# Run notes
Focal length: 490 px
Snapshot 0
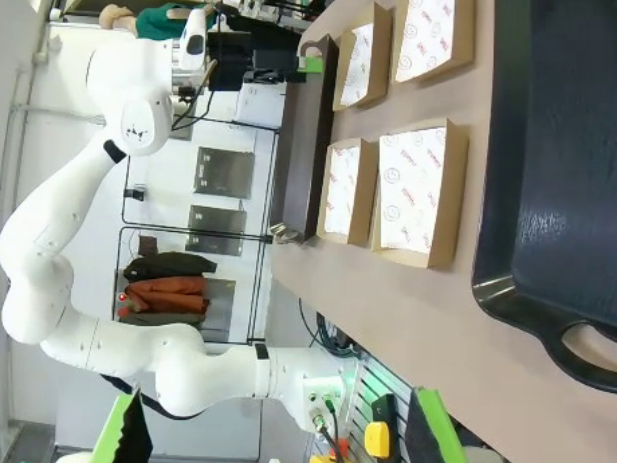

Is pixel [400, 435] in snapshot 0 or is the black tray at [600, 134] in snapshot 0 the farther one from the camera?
pixel [400, 435] in snapshot 0
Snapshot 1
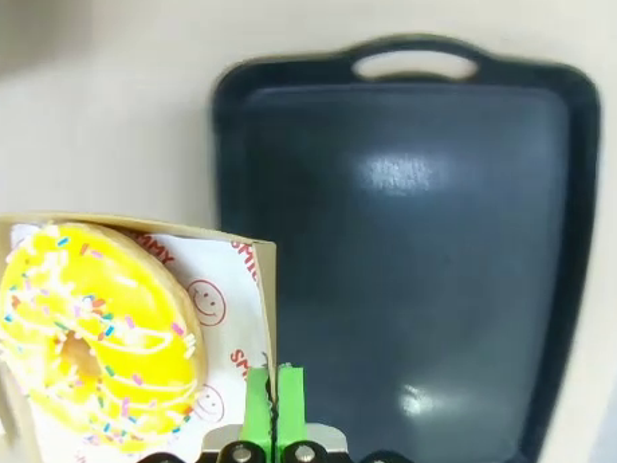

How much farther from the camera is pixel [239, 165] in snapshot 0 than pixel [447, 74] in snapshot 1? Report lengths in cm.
410.5
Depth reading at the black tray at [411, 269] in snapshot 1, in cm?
37.4
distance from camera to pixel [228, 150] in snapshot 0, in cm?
440.3
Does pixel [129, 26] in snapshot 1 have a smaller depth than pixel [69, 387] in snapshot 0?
yes
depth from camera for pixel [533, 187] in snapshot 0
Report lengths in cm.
35.4
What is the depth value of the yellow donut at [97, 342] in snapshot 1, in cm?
14.0
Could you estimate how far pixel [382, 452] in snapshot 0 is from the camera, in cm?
74.9
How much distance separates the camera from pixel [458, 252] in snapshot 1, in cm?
36.9
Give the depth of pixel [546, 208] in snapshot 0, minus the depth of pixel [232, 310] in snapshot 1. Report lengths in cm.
18.5
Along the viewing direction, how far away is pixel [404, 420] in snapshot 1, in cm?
41.4
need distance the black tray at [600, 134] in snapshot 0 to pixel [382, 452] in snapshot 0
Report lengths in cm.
63.7
